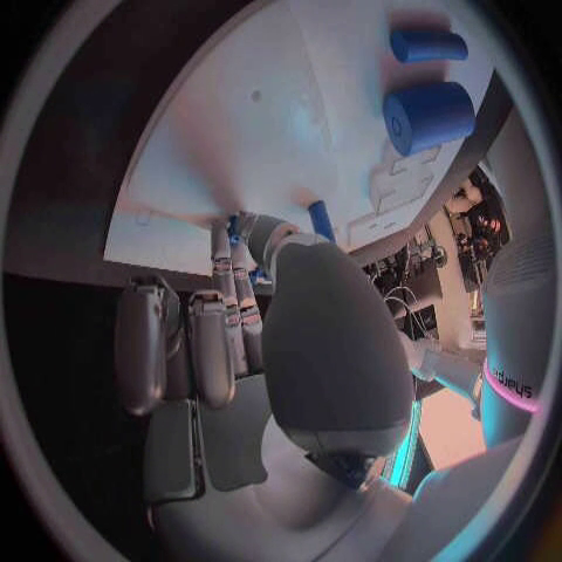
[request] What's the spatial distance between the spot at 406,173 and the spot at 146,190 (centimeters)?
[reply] 21.7 centimeters or so.
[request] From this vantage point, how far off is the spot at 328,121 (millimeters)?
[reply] 75 millimeters.
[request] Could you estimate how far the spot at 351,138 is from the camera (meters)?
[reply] Maybe 0.088 meters.
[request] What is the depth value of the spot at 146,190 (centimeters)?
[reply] 7.8 centimeters from the camera.
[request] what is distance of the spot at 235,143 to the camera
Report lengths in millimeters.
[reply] About 78 millimeters from the camera.
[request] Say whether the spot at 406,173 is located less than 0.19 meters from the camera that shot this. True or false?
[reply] true
